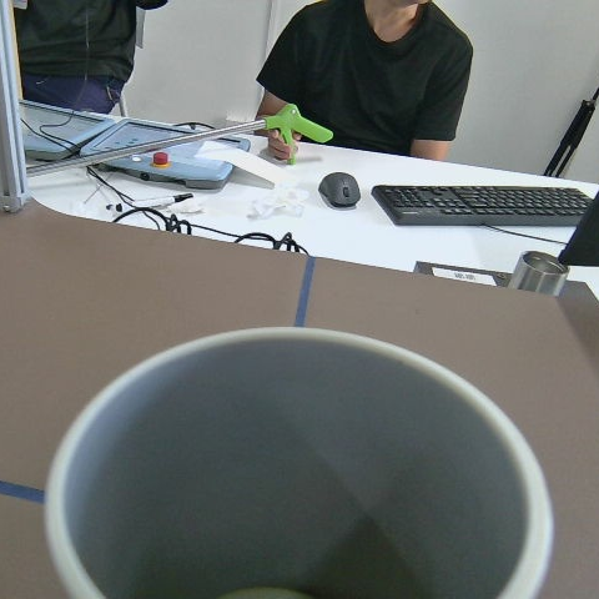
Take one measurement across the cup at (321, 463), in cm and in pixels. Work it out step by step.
Actual span ~ 8.9 cm
Edges: (53, 463), (537, 463)
Apparent span = 537 - 53 = 484 px
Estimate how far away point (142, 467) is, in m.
0.13
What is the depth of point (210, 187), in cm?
107.0
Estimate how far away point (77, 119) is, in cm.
124.7
